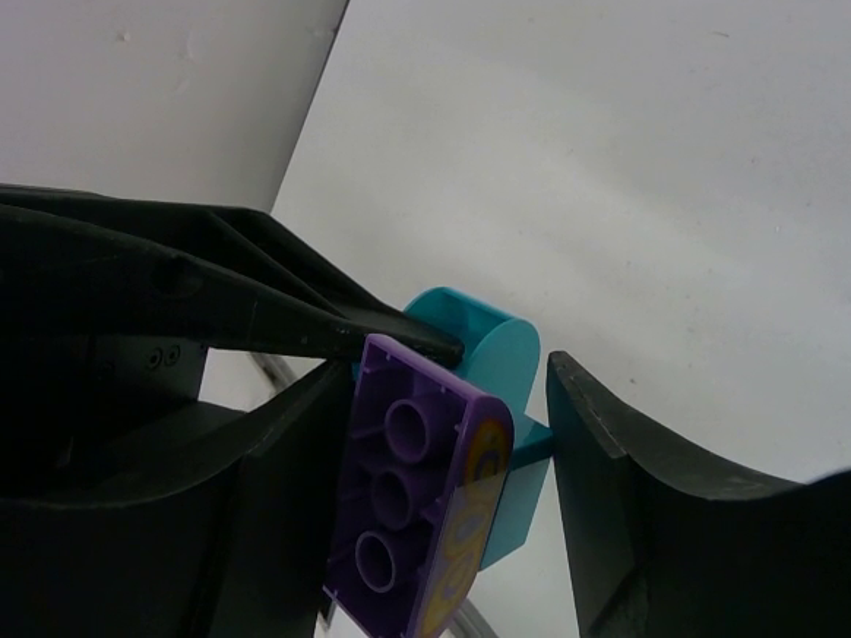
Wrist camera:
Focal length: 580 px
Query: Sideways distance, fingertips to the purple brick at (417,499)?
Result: 0.2 inches left, more or less.
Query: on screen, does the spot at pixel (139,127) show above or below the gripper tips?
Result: The spot at pixel (139,127) appears above the gripper tips in the image.
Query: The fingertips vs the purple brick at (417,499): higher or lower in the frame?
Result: The fingertips are higher in the frame.
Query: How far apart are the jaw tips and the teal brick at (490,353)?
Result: Around 0.9 inches, I'd say.
